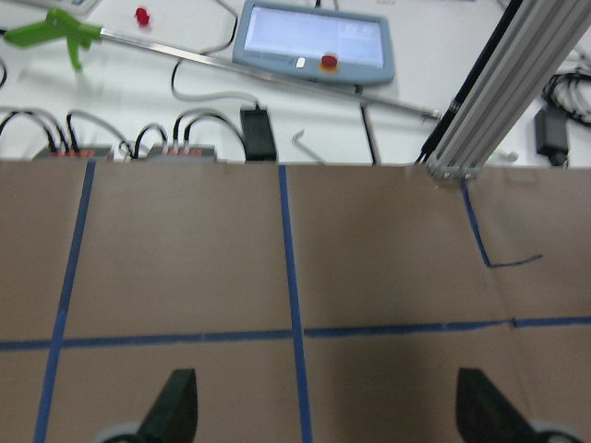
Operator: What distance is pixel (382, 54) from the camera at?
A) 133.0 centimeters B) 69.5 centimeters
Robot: B
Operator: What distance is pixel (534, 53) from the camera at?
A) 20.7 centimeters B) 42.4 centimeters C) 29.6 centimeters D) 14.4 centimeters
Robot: B
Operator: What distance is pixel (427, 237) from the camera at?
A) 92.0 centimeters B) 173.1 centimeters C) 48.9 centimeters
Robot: C
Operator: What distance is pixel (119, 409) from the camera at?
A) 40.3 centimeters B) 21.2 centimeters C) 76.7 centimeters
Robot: A
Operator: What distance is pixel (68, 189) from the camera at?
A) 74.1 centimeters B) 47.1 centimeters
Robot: B
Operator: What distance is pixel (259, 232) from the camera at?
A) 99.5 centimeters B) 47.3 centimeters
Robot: B
